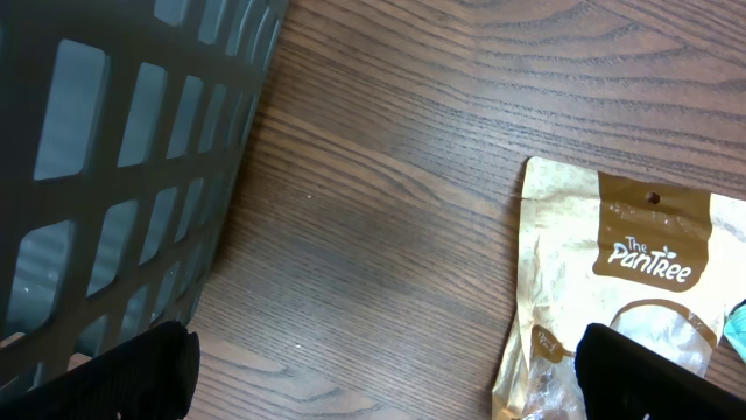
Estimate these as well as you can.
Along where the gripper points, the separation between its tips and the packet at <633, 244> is 12.4 centimetres.
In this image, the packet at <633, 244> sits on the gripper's right.
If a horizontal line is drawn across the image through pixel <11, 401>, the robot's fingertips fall above it.
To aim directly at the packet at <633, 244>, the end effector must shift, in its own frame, down.
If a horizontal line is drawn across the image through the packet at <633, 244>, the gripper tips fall below it.
